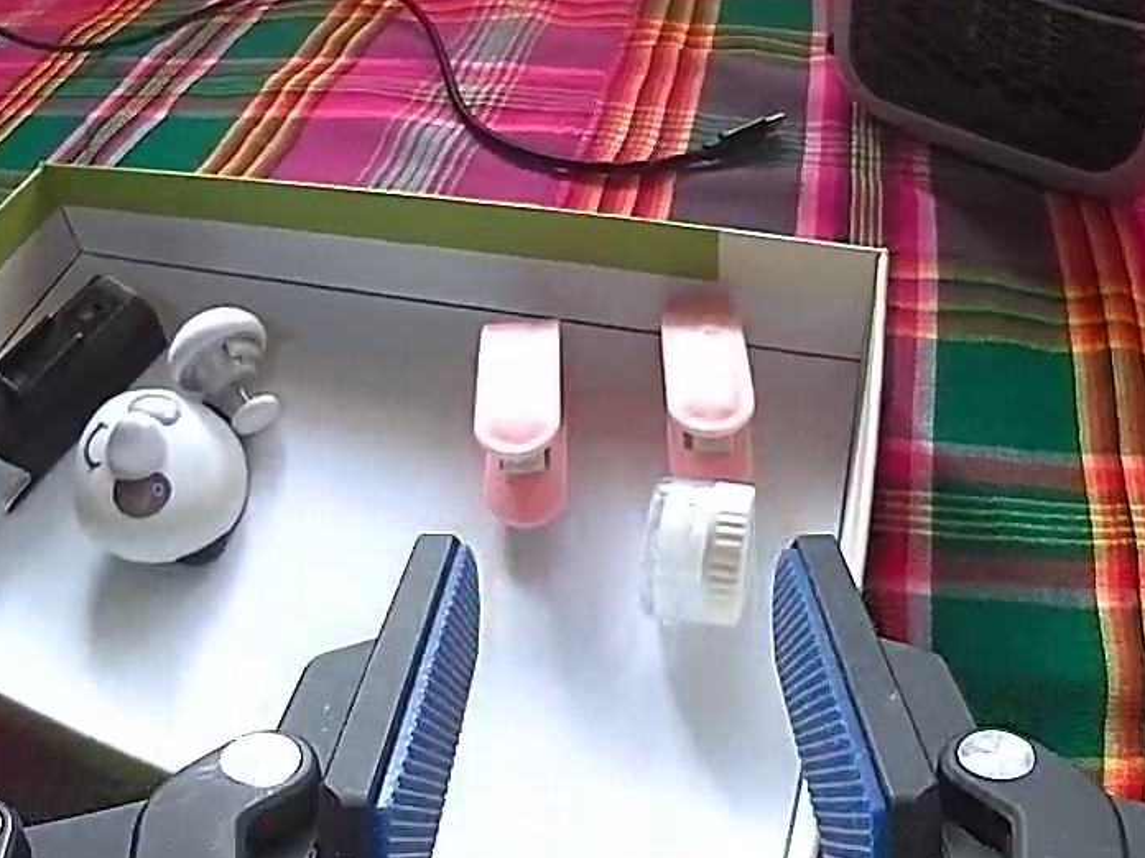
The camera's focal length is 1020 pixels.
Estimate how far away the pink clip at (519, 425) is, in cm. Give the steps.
Actual size ≈ 4.5 cm
Opposite edges: (514, 322), (524, 527)
Size in pixels = √((524 - 514)² + (527 - 322)²) = 205 px
Distance = focal length · actual size / size in pixels = 1020 · 4.5 / 205 = 22.4 cm
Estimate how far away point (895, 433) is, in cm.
22.7
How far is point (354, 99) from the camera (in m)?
0.340
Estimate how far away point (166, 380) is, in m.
0.247
